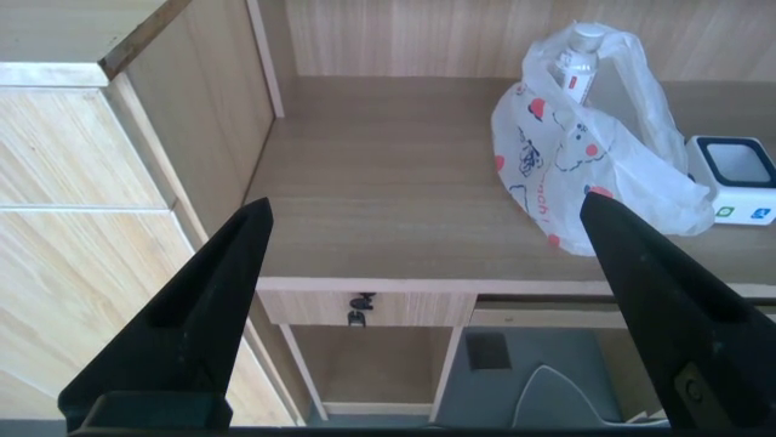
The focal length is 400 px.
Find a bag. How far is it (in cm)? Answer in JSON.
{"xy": [570, 153], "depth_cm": 41.0}
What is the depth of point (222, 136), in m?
0.471
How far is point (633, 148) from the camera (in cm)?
36.6
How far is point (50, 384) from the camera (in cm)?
74.6
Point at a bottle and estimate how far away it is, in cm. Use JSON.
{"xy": [575, 64], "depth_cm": 48.8}
